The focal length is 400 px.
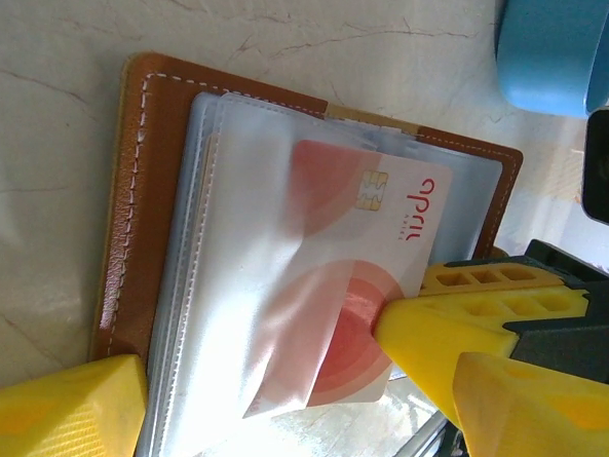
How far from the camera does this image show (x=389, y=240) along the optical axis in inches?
4.81

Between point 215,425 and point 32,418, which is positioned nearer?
point 32,418

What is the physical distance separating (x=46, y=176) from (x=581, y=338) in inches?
5.37

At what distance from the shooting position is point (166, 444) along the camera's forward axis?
0.324ft

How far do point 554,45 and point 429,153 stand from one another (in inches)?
4.14

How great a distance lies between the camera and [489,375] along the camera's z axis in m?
0.079

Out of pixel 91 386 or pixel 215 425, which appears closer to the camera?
pixel 91 386

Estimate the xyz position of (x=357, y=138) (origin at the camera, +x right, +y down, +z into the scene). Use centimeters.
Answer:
(1.4, -2.4, 10.7)

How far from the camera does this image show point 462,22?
16.9cm

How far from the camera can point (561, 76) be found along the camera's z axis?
0.596 ft

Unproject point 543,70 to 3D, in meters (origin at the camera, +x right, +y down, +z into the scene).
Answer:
(0.110, -0.073, 0.186)

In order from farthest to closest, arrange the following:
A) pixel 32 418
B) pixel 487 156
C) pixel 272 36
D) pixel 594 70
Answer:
1. pixel 594 70
2. pixel 487 156
3. pixel 272 36
4. pixel 32 418

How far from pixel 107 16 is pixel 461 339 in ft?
0.377

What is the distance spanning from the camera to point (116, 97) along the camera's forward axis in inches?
2.92

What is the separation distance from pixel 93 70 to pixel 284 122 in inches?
1.50

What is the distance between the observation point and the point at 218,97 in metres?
0.077

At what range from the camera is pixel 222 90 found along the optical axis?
8.0 cm

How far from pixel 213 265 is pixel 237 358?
0.031 m

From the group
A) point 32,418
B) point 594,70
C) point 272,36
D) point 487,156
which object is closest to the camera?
point 32,418

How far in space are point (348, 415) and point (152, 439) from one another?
0.427ft

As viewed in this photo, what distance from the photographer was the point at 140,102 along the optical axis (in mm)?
70

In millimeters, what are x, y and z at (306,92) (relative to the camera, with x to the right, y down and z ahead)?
(1, -38, 112)
